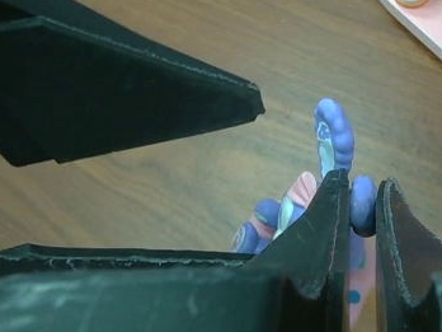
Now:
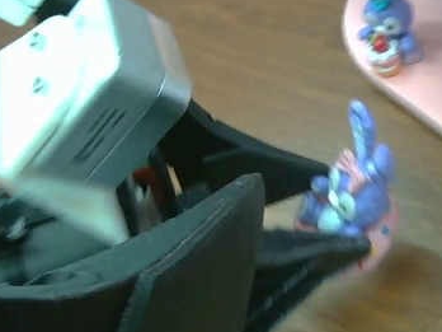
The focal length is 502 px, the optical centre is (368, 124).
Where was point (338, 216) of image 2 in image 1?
hidden
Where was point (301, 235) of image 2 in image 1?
hidden
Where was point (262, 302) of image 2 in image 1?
hidden
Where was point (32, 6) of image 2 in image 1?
moved
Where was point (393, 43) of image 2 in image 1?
out of view
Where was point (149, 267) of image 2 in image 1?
on the gripper
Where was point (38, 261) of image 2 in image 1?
out of view
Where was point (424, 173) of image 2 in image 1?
out of view
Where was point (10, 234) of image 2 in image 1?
out of view
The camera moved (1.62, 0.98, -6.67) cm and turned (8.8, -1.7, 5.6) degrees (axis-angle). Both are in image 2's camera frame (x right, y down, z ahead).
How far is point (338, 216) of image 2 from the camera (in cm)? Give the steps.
In image 1: hidden, so can't triangulate
Depth by eye ~ 26.3 cm
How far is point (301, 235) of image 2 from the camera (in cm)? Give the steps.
In image 1: hidden, so can't triangulate
Depth by eye ~ 23.0 cm
